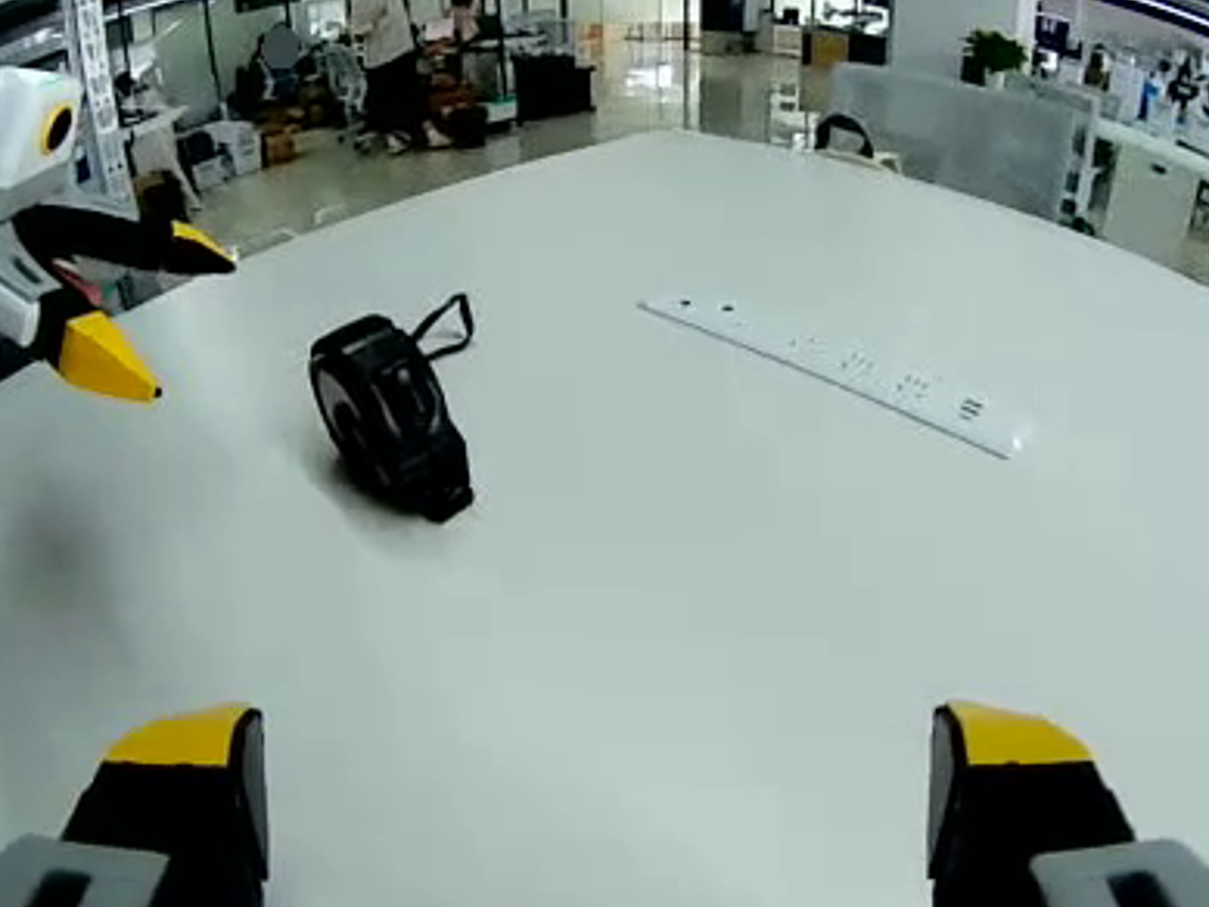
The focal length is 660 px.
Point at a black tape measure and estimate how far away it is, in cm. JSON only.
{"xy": [374, 377], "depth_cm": 29.4}
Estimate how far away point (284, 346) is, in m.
0.480
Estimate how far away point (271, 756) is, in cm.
20.6
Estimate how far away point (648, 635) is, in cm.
26.0
